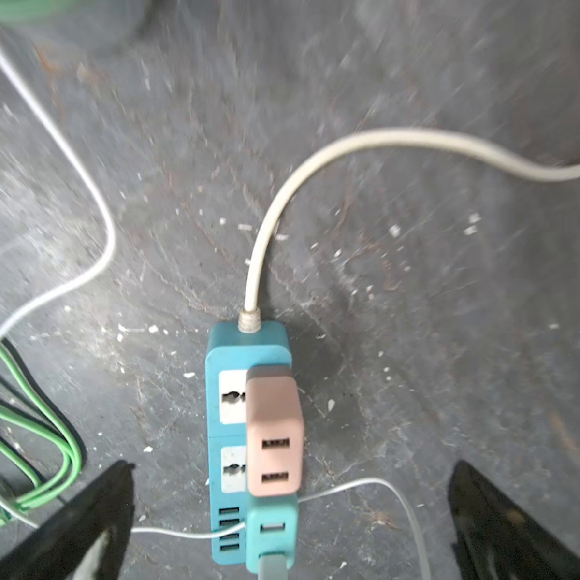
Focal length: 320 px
How far to the left or right of where the gripper is pointing is the power strip at (247, 341) in cm? Tell me briefly.
=> Maybe 3 cm to the left.
What direction, left or right, puts the gripper in line with the teal charger at (271, 533)? Tell me briefly.
=> Left, no doubt.
How far the fingers are from the pink charger at (273, 432) in cm? Tell me briefly.
=> That's about 5 cm.
Wrist camera view: which way, up or down, to aim the gripper at the teal charger at (271, 533)? Tell me briefly.
=> Move the hand down.
How far forward of the tool tip is the power strip at (247, 341), along the tool axis in cm? Tell me briefly.
=> It's 9 cm.
Can you tell how far the teal charger at (271, 533) is from the camera in cm? Tell me briefly.
=> I'd estimate 16 cm.
